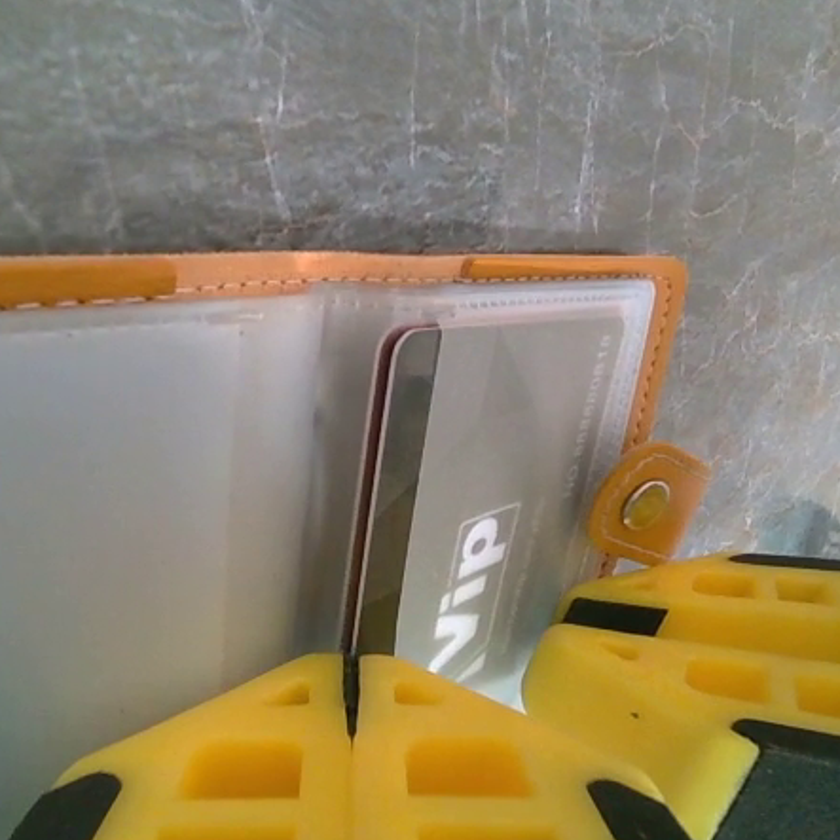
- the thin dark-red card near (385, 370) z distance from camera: 3 in
